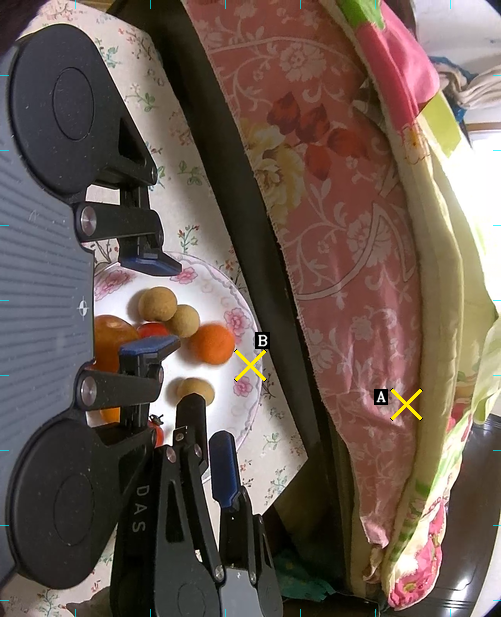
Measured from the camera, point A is 26.7 cm away.
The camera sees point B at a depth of 25.8 cm.
